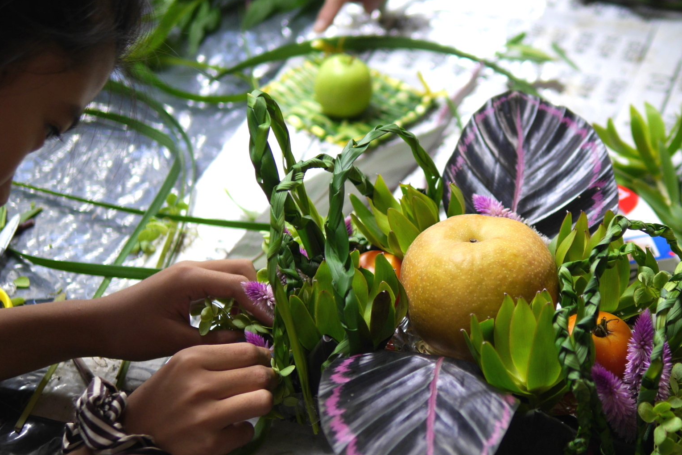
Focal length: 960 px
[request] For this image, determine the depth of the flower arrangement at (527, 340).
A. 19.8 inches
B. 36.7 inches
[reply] A. 19.8 inches
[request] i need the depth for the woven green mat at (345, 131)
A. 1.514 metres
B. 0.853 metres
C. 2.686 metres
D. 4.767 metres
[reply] B. 0.853 metres
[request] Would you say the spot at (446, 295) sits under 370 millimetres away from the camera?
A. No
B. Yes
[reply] A. No
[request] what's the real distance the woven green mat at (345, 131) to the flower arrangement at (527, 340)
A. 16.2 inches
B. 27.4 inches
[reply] A. 16.2 inches
